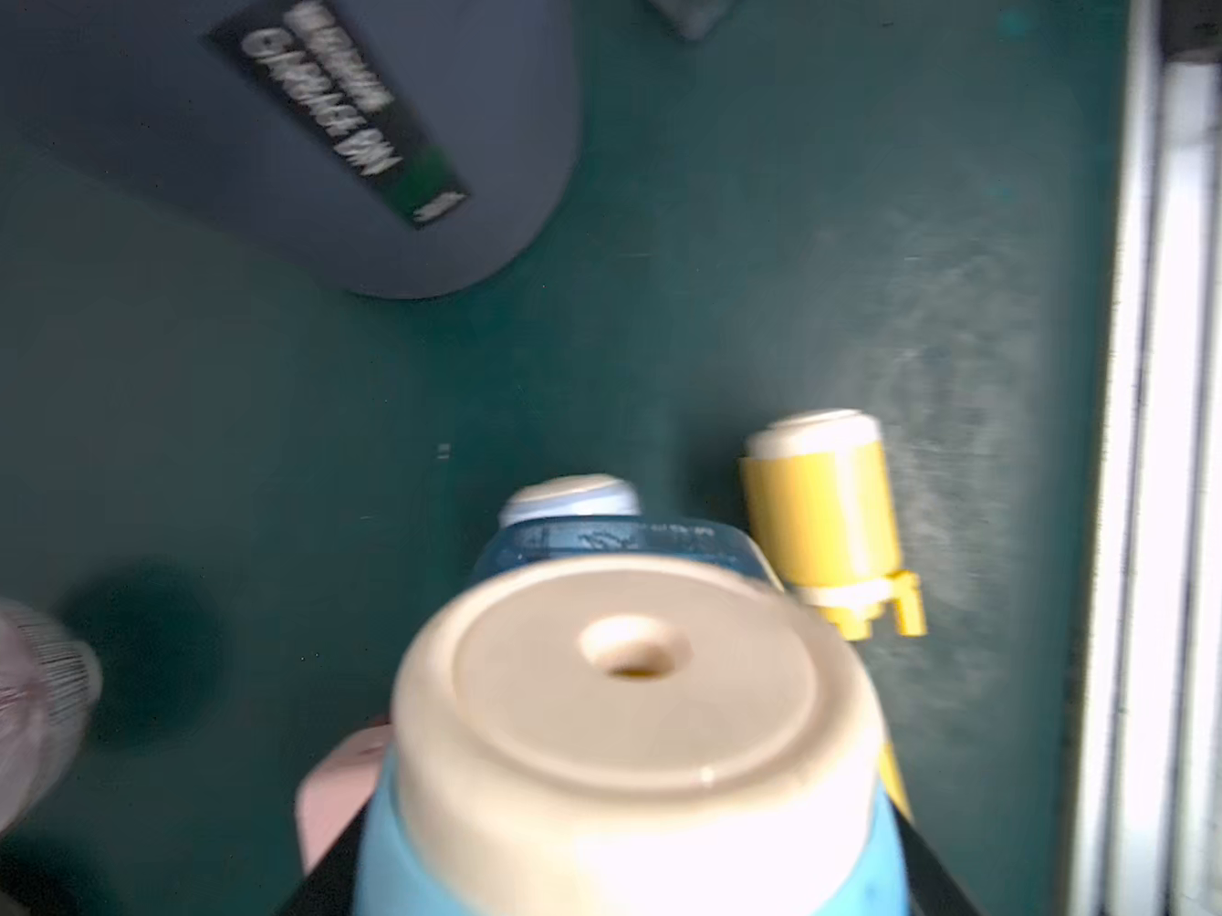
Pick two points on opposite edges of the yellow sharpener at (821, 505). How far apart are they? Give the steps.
Real span ≈ 8.8 cm
Opposite edges: (799, 415), (856, 640)
Apparent span = √((856 - 799)² + (640 - 415)²) = 232 px
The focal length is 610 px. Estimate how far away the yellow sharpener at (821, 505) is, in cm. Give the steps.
Depth = focal length × real span / apparent span = 610 × 8.8 / 232 = 23.1 cm
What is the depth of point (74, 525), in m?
0.345
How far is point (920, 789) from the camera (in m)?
0.310
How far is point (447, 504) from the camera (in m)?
0.331
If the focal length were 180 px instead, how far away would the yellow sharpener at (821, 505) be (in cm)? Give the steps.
Depth = focal length × real span / apparent span = 180 × 8.8 / 232 = 6.8 cm
